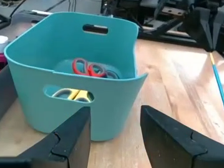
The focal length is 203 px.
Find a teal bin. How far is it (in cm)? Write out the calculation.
Location: (37, 97)
Edge pixels: (8, 65), (142, 84)
Span in the image = sqrt((142 - 8)**2 + (84 - 65)**2) = 135 px
Actual span ~ 15.7 cm
Depth = focal length * actual span / span in the image = 203 * 15.7 / 135 = 23.6 cm
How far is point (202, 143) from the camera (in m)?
0.06
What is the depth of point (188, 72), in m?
0.53
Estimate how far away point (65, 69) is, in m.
0.46
